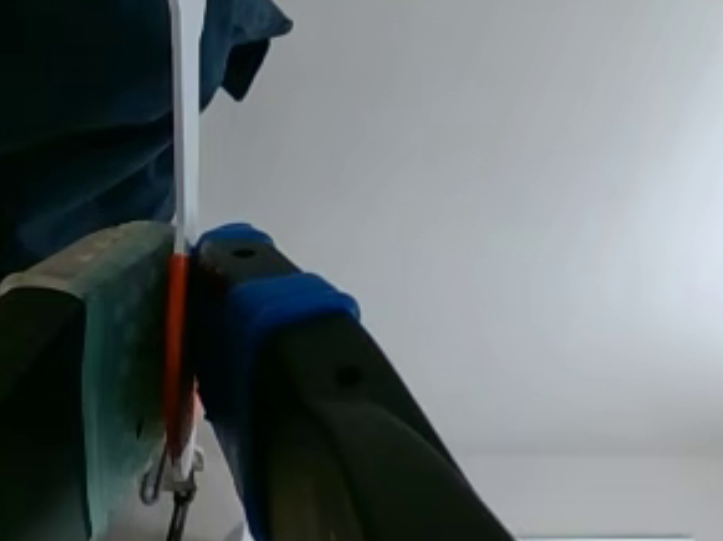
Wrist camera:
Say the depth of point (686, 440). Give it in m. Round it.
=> approximately 2.45 meters
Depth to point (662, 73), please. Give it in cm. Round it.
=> approximately 131 centimeters
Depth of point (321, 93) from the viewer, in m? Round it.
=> approximately 1.33 meters
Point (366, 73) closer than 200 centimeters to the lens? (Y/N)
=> Y
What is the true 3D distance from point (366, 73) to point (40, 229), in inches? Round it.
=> approximately 31 inches
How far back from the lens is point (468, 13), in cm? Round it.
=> approximately 121 centimeters
